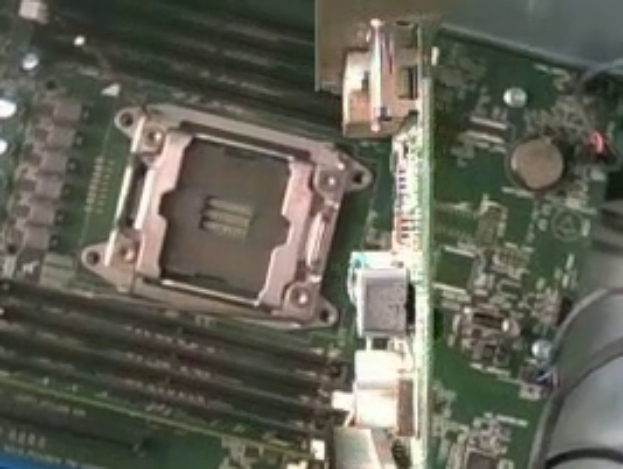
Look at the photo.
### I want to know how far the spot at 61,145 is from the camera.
approx. 36.1 cm

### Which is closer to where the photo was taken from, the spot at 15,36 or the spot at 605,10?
the spot at 605,10

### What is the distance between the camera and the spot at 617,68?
approx. 35.0 cm

